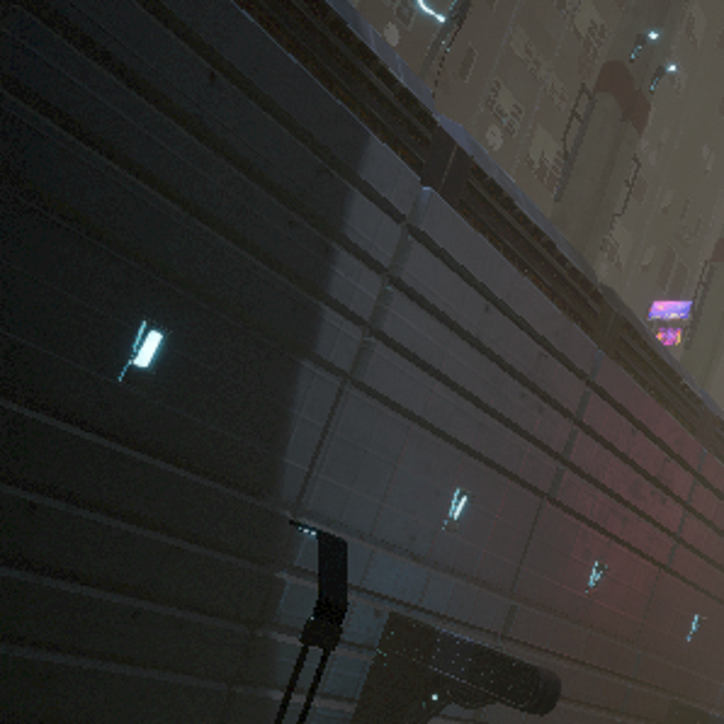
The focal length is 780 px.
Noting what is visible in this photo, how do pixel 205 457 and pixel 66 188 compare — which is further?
pixel 205 457

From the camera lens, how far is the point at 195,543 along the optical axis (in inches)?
454

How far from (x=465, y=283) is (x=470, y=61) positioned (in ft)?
60.2

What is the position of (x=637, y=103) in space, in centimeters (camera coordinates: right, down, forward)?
(863, -780, 2507)

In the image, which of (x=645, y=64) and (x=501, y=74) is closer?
(x=645, y=64)

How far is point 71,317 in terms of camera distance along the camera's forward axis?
10593 millimetres

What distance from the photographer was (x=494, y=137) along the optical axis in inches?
1222

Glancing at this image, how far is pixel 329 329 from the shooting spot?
41.7ft

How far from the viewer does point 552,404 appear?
1640cm

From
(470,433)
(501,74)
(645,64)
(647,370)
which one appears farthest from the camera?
(501,74)

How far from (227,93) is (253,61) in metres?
0.64

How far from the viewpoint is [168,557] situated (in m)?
11.1

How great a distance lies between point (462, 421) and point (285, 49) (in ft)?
21.4

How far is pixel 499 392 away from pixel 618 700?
9.75 metres

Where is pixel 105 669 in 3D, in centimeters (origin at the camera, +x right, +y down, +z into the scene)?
(-345, 418, 1051)

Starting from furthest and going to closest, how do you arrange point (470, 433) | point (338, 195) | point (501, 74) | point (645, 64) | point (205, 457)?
1. point (501, 74)
2. point (645, 64)
3. point (470, 433)
4. point (338, 195)
5. point (205, 457)

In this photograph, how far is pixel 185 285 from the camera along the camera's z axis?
11427 millimetres

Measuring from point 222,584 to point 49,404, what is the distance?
3.42m

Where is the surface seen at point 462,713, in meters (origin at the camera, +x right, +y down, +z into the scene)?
(2.02, 7.19, 14.85)

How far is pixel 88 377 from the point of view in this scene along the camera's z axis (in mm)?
10688

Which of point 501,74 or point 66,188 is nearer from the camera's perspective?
point 66,188

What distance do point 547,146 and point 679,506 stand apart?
1813cm

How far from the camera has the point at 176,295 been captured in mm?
11421
